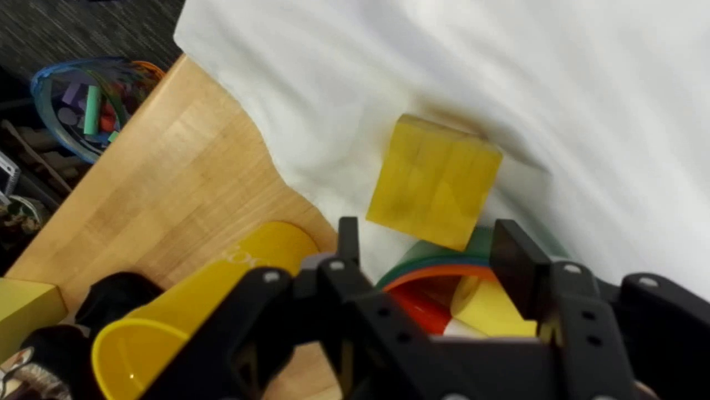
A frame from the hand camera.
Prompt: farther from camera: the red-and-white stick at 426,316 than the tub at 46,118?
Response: no

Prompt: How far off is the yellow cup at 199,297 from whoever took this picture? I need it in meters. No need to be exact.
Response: Close to 0.19m.

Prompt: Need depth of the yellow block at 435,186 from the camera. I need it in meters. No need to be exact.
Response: That's 0.19m.

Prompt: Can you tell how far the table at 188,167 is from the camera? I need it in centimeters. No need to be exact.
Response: 29cm or so.

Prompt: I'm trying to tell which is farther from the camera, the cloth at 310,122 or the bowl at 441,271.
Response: Probably the cloth.

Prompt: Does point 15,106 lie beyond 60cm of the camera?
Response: yes

